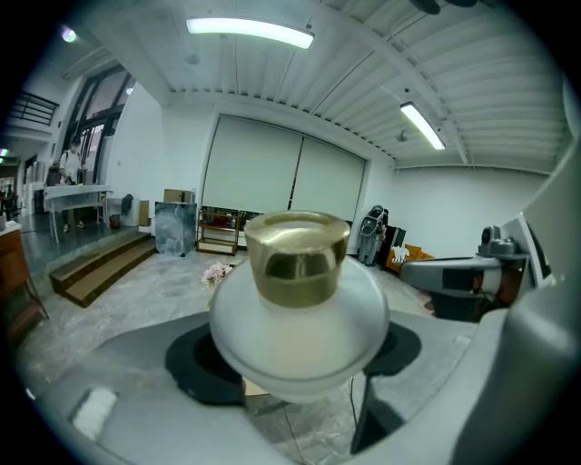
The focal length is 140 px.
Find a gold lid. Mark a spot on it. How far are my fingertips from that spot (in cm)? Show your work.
Where the fingertips would meet: at (302, 298), depth ≈ 11.0 cm
Gold lid: at (297, 258), depth ≈ 5.7 cm
Forward = object depth - fingertip depth = 5.7 - 11.0 = -5.3 cm
Right of the fingertips ≈ -0.6 cm
Down from the fingertips ≈ -4.4 cm
Straight-line distance = √(forward² + right² + down²) = √((-5.3)² + (-0.6)² + (-4.4)²) = 6.9 cm
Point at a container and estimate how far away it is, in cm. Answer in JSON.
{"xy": [299, 312], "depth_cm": 6.1}
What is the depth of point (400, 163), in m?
2.618
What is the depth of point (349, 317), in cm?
6.2
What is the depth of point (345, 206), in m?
2.895
